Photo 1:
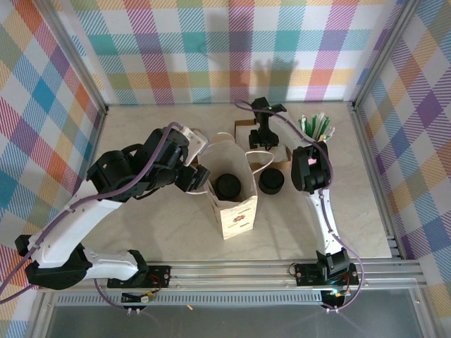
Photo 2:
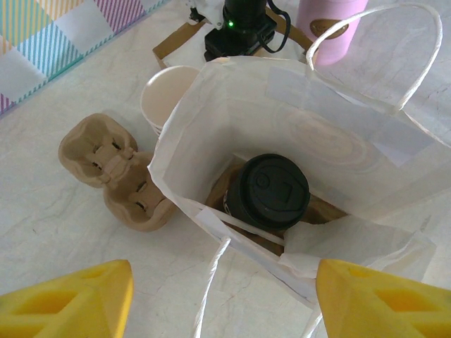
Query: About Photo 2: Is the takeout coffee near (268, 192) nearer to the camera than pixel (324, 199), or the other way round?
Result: The takeout coffee near (268, 192).
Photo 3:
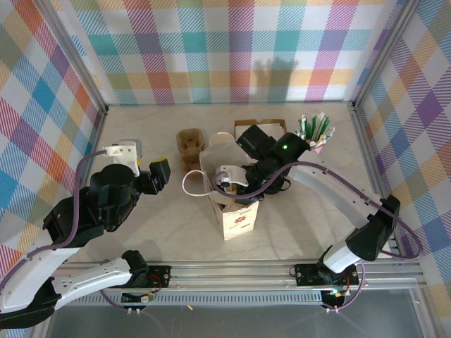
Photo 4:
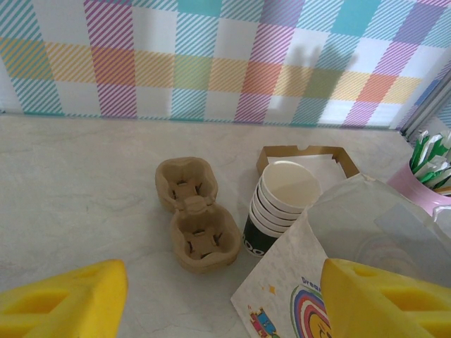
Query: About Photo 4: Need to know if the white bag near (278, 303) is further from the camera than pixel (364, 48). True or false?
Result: False.
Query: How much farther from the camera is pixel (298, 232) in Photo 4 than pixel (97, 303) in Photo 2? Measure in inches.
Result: 6.8 inches.
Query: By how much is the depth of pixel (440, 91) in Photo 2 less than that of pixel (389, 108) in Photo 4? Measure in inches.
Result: 14.9 inches.
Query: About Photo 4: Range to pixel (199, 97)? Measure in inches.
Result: 27.9 inches.
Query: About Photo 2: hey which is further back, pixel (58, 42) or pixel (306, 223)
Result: Pixel (58, 42).
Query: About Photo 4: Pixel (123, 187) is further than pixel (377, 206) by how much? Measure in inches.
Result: 10.2 inches.
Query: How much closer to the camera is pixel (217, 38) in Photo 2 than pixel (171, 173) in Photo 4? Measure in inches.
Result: 4.0 inches.
